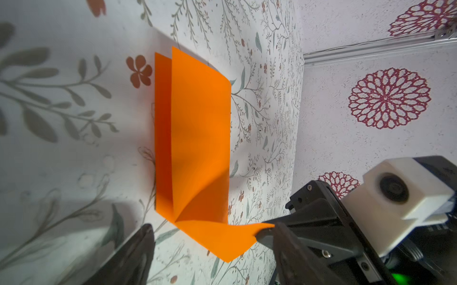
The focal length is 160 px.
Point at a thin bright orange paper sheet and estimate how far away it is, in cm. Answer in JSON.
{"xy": [192, 89], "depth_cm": 11.6}
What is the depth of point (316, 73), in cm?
70.4
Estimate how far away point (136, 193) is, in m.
0.097
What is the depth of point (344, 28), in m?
0.544
